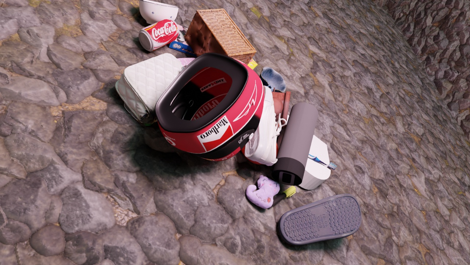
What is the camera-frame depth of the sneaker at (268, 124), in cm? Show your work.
Edge pixels: (280, 93), (256, 164)
Actual size parallel to the image plane ≈ 20.4 cm
Size in pixels = √((280 − 256)² + (164 − 93)²) = 75 px
Focal length ≈ 340 px
Depth = focal length × actual size / size in pixels = 340 × 20.4 / 75 = 92.5 cm
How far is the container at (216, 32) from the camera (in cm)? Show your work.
Edge pixels: (186, 40), (249, 41)
Actual size parallel to the image plane ≈ 18.7 cm
Size in pixels = √((249 − 186)² + (41 − 40)²) = 63 px
Depth = focal length × actual size / size in pixels = 340 × 18.7 / 63 = 100.9 cm
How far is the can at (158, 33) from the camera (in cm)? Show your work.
Edge pixels: (140, 43), (178, 26)
Actual size parallel to the image plane ≈ 11.6 cm
Size in pixels = √((178 − 140)² + (43 − 26)²) = 42 px
Depth = focal length × actual size / size in pixels = 340 × 11.6 / 42 = 93.9 cm
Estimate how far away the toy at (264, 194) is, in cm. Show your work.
Edge pixels: (246, 188), (273, 202)
Actual size parallel to the image plane ≈ 7.9 cm
Size in pixels = √((273 − 246)² + (202 − 188)²) = 30 px
Depth = focal length × actual size / size in pixels = 340 × 7.9 / 30 = 89.5 cm
